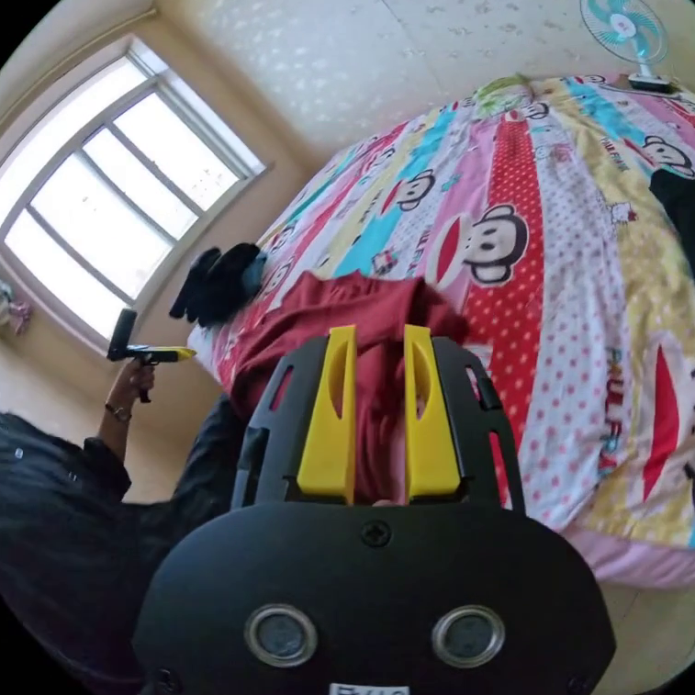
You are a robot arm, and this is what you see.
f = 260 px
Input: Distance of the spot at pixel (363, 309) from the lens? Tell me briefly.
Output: The estimated depth of the spot at pixel (363, 309) from the camera is 42.7 centimetres.
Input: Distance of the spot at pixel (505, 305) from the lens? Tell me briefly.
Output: The estimated depth of the spot at pixel (505, 305) from the camera is 28.1 centimetres.
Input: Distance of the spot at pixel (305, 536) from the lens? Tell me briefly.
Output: The estimated depth of the spot at pixel (305, 536) from the camera is 4.6 centimetres.
